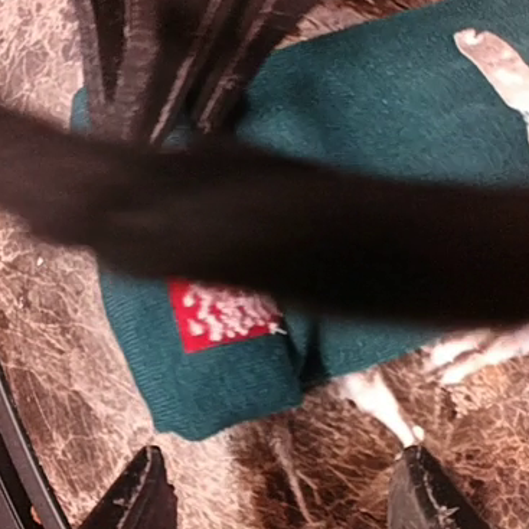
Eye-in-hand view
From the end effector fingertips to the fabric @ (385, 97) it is 8 centimeters.
